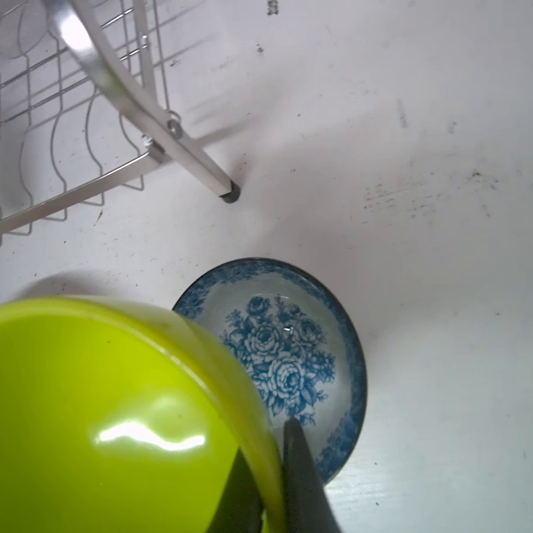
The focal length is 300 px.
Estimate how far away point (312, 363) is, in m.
0.19
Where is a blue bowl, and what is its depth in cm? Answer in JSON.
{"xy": [292, 360], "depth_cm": 20.2}
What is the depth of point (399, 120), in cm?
21.1
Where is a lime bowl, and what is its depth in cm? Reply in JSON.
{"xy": [56, 415], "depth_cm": 10.8}
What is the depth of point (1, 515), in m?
0.10
